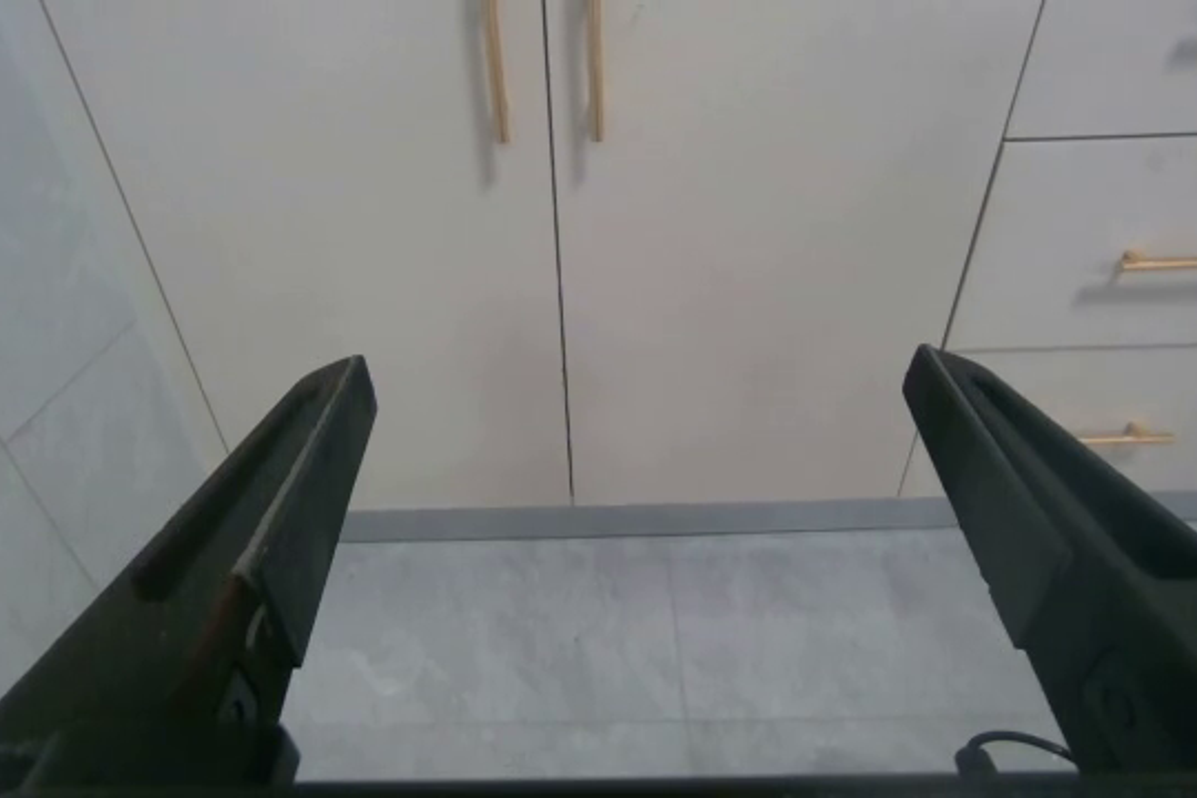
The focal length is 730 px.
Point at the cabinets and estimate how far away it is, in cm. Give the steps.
Location: (772, 264)
Endpoints: (561, 251), (967, 251)
Size in the image = 967 - 561 = 406 px
Real size ~ 40.2 cm
Distance from the camera = focal length * real size / size in the image = 730 * 40.2 / 406 = 72.3 cm
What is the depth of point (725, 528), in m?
1.021
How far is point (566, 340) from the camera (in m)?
0.775
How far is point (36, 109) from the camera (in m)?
0.613
